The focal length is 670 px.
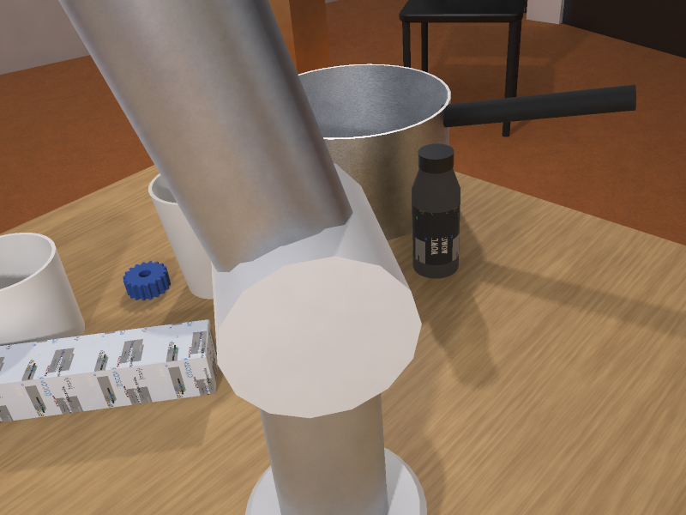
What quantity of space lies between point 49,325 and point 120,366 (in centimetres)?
9.5

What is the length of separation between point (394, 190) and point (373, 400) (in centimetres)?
35.2

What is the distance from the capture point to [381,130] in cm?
80.0

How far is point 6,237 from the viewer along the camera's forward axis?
1.874 ft

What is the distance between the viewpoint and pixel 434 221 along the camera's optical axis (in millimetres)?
577

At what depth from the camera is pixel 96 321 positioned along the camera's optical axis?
598 mm

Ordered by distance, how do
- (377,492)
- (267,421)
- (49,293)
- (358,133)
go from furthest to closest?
(358,133), (49,293), (377,492), (267,421)

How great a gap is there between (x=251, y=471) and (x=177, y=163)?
11.15 inches

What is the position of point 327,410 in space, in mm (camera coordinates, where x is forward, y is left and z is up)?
(279, 7, -64)

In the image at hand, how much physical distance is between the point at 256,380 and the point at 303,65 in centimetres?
243.1

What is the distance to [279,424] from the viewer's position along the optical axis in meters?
0.31

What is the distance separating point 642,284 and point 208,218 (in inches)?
18.14

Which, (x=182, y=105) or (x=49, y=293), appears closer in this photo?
(x=182, y=105)

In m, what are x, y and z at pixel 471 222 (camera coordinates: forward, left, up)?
(0.685, -0.131, 0.035)

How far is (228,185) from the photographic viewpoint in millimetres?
230

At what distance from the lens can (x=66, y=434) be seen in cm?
49.0

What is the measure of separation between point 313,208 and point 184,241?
346 mm

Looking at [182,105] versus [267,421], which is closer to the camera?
[182,105]

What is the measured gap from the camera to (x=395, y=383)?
50.8cm

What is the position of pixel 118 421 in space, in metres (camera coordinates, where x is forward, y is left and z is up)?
(0.497, 0.166, -0.121)

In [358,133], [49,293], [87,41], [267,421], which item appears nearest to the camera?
[87,41]

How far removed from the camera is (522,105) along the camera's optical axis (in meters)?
0.61

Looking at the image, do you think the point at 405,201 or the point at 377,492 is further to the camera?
the point at 405,201
